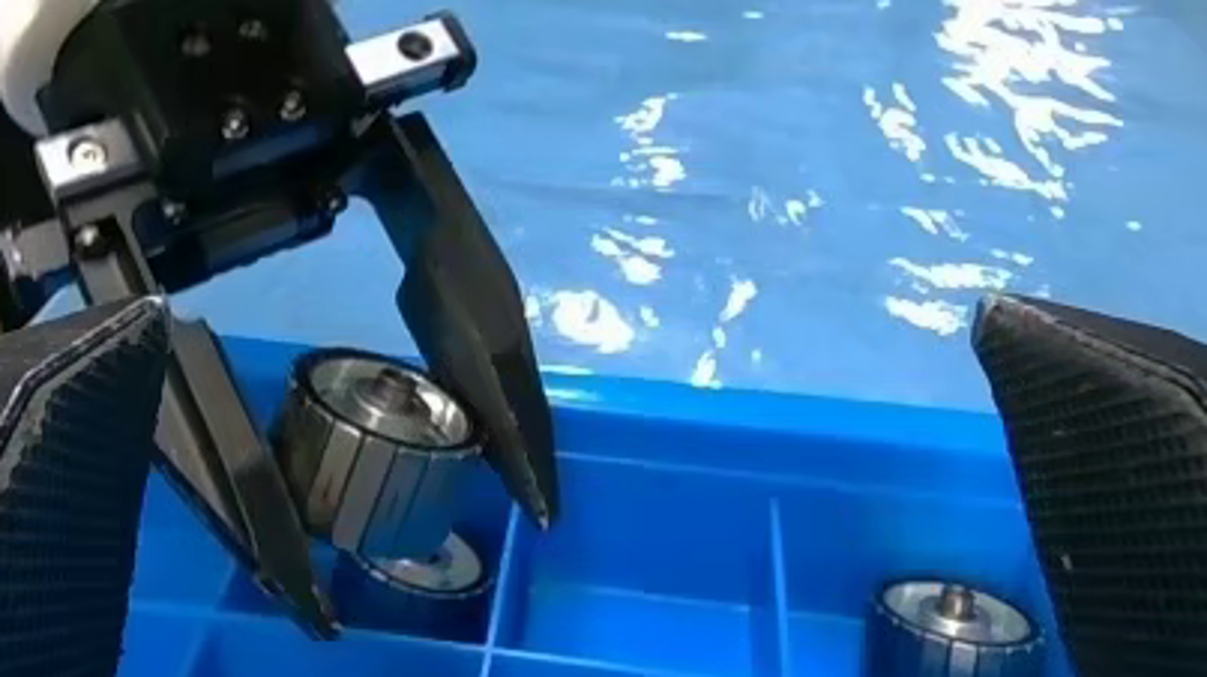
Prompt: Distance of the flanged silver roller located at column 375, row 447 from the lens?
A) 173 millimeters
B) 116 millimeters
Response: A

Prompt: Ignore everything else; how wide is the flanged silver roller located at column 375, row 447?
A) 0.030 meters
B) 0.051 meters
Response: A

